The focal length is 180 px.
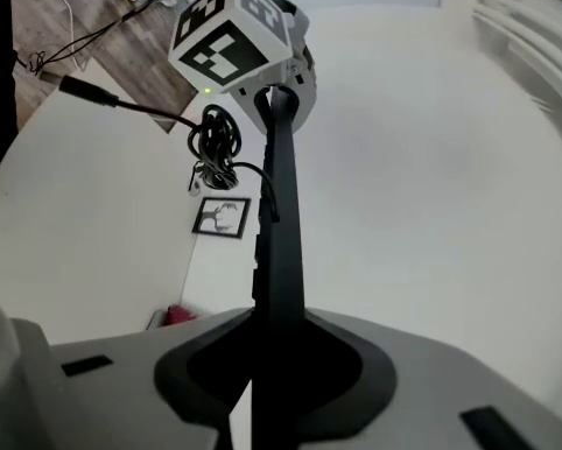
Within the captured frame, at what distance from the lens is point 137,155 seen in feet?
1.32

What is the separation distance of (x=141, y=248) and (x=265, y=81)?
1.750 ft

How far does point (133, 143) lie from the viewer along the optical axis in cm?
38.7

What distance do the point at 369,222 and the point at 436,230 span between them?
200 millimetres

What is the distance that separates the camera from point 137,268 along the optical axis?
41.8 centimetres

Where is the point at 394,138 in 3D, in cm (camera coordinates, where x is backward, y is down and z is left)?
(-54.0, -31.6, -41.4)

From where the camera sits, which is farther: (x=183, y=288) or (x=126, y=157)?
(x=183, y=288)

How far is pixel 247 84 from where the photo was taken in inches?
6.09

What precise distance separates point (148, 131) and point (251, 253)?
505mm

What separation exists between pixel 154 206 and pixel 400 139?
0.86 m

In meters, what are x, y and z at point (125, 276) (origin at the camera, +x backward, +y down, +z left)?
(-0.382, 0.143, 0.427)

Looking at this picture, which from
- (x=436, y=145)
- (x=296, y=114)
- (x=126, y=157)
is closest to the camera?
(x=296, y=114)

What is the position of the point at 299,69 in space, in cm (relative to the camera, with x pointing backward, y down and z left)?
(-14.3, -15.7, -1.8)

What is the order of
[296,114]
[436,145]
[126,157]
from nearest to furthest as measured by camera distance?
[296,114] < [126,157] < [436,145]

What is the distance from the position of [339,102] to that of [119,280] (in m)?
1.03

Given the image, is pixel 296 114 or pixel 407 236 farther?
pixel 407 236

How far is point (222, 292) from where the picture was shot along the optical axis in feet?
1.78

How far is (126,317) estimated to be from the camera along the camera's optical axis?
0.37 metres

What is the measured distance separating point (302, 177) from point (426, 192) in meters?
0.40

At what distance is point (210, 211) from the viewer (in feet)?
2.13

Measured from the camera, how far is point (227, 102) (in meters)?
0.94

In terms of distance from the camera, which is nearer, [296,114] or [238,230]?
[296,114]

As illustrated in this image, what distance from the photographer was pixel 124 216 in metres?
0.39
